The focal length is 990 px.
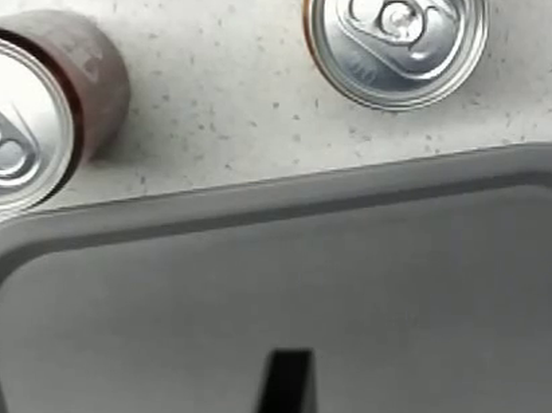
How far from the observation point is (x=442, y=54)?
0.296 m

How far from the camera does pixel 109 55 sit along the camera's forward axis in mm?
382

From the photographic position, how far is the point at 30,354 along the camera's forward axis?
432 mm

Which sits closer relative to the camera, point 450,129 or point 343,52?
point 343,52

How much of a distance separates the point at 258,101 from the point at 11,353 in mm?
151

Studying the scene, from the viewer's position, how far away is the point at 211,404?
0.437 meters

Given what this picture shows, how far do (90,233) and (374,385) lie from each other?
0.453 ft

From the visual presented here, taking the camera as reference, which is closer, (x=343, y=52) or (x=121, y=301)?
(x=343, y=52)

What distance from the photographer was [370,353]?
43.0 centimetres

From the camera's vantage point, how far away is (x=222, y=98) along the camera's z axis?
0.408 m

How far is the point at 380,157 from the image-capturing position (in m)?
0.412

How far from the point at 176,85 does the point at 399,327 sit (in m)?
0.139

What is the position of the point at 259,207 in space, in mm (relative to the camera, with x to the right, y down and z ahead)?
(-6, 1, 406)

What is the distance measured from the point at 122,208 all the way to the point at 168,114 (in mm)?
42

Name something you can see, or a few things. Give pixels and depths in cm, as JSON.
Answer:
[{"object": "tray", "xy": [348, 337], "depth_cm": 42.9}, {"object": "orange can", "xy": [396, 18], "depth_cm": 29.4}]

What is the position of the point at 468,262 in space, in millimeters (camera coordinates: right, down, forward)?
(83, 24, 420)

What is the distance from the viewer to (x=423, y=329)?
42.8cm

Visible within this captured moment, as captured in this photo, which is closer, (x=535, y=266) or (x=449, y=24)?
(x=449, y=24)
